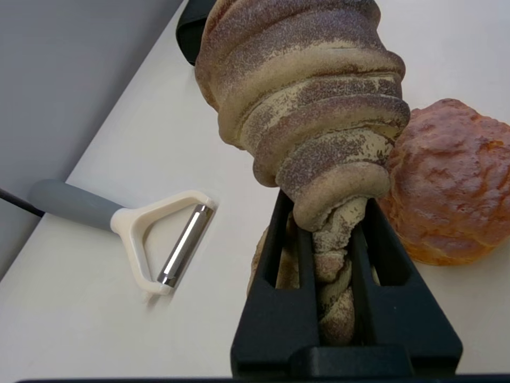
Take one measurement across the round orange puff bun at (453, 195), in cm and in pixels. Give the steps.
Real size ≈ 6.9 cm
Opposite edges: (421, 262), (492, 118)
Size in pixels = √((492 - 421)² + (262 - 118)²) = 161 px
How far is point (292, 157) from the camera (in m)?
0.085
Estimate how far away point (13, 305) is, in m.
0.228
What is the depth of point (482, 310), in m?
0.153
